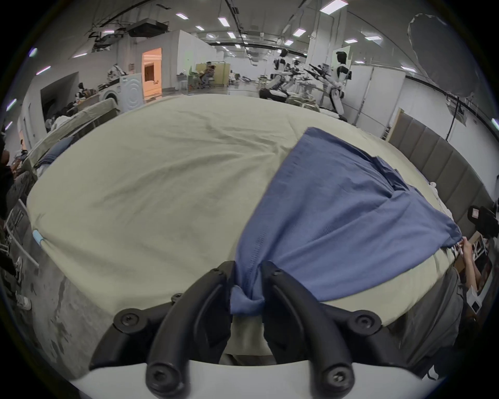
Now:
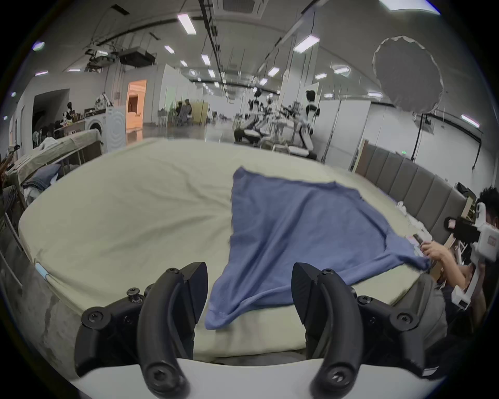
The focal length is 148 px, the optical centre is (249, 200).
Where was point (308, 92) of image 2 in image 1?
[338, 53]
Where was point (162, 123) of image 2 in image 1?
[182, 87]
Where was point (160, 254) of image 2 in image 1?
[163, 199]
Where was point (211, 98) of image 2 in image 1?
[233, 60]
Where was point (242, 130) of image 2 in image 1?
[267, 90]
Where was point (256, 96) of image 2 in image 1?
[281, 56]
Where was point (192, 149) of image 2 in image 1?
[214, 100]
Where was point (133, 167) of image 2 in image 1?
[148, 119]
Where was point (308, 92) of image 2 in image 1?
[339, 53]
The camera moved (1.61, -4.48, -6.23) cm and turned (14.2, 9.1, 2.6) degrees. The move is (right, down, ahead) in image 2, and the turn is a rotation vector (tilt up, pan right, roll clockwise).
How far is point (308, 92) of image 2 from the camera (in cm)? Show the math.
In image 1: (339, 53)
Lens distortion: too large to triangulate
Depth by eye ≈ 213.1 cm
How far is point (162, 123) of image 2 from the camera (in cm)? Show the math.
In image 1: (182, 87)
Lens distortion: too large to triangulate
Depth by eye ≈ 545.0 cm
